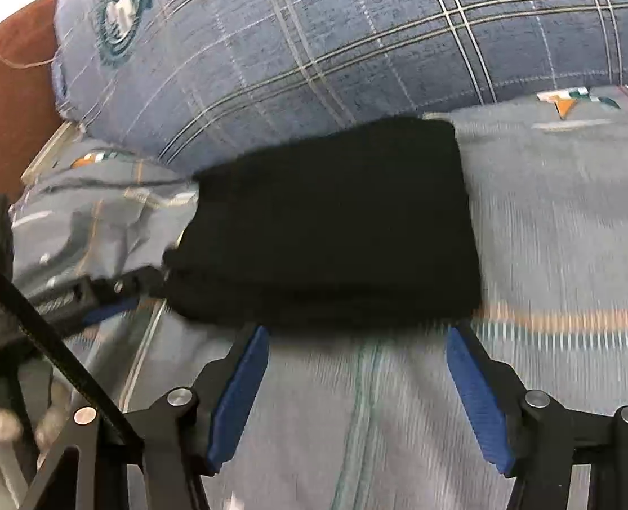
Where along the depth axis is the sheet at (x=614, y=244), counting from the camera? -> That's 138 mm.
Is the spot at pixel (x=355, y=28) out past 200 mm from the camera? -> Yes
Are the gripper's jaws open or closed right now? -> Open
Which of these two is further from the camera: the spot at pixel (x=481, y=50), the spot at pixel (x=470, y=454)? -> Farther: the spot at pixel (x=481, y=50)
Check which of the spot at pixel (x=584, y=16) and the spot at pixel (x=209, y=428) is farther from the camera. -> That would be the spot at pixel (x=584, y=16).
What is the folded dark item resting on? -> A grey patterned bed sheet
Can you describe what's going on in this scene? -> A folded black cloth lies on a grey patterned sheet, in front of a blue checked pillow or cushion. Two black gripper fingers with blue pads reach in from the bottom of the view, and another dark mechanical part shows at the left.
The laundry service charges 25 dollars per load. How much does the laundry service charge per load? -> 25 dollars
